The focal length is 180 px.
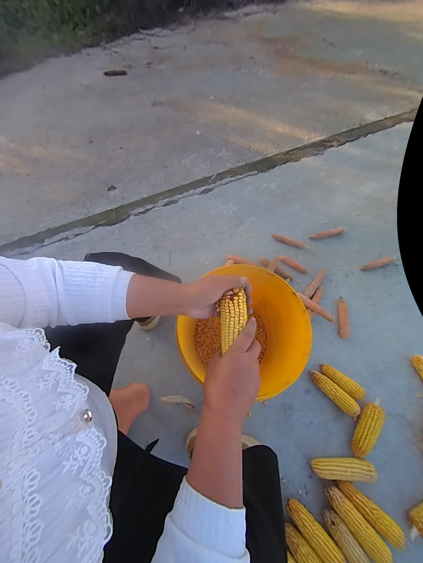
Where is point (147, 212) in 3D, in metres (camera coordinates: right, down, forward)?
(-0.344, -0.367, 0.952)

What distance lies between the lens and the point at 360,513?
1.561 feet

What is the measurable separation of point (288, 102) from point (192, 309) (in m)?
1.90

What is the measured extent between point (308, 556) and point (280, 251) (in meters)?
0.93

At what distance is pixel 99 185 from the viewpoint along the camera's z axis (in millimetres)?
1009

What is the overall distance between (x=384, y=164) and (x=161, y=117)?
1527mm

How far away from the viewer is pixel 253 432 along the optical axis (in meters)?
0.58

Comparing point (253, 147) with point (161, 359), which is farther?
point (253, 147)

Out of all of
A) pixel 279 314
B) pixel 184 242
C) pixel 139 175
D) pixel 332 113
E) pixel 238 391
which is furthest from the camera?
pixel 332 113

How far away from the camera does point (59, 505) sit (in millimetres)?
149

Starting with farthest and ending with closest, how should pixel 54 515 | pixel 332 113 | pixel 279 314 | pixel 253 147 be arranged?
pixel 332 113
pixel 253 147
pixel 279 314
pixel 54 515

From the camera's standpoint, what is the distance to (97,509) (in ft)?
0.50

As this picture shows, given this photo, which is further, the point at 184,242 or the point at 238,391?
the point at 184,242

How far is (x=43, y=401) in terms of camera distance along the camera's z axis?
0.591 feet

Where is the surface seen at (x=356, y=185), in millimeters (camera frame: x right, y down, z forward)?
(870, -572, 1064)

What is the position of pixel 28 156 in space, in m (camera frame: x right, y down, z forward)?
(-1.139, -0.778, 1.105)

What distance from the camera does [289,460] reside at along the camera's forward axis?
0.55 metres

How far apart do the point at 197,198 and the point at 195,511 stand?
107.3 cm

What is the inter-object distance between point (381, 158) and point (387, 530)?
1.76 meters

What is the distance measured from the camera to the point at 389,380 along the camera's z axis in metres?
0.66

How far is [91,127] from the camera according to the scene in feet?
4.04

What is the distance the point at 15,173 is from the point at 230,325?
1.60m

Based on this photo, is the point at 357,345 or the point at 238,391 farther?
the point at 357,345
